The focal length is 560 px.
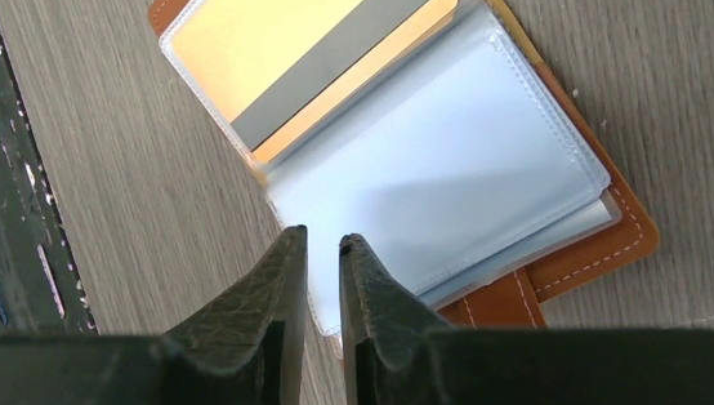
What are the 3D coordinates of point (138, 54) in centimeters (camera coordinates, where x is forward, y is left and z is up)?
(21.3, 8.6, 5.8)

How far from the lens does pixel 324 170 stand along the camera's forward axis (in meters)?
0.183

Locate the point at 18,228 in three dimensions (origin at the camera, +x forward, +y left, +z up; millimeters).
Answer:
(269, 168, -13)

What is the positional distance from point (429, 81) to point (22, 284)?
23.8cm

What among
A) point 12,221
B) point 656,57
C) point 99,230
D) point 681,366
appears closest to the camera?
point 681,366

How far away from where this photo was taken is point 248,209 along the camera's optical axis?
0.216 meters

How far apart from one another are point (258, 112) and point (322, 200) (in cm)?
3.7

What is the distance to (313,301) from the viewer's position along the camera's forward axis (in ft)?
0.626

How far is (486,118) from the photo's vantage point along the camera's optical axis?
0.158 meters

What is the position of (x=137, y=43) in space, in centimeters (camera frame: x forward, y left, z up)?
(21.1, 8.6, 6.2)

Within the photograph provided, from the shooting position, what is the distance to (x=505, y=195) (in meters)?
0.158

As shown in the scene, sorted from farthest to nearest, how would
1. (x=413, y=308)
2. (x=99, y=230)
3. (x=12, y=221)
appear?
(x=12, y=221)
(x=99, y=230)
(x=413, y=308)

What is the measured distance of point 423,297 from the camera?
171 millimetres

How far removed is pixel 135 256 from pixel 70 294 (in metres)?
0.054

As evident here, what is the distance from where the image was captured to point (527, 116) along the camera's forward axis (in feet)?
0.502

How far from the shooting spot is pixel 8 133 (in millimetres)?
252

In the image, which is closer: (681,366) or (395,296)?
(681,366)

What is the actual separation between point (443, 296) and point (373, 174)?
4.3 centimetres

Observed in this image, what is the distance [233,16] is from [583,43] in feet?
0.349

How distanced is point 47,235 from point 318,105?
0.169 meters

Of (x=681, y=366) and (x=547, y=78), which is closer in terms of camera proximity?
(x=681, y=366)

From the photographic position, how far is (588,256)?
0.519 ft

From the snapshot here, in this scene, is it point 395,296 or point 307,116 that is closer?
point 395,296
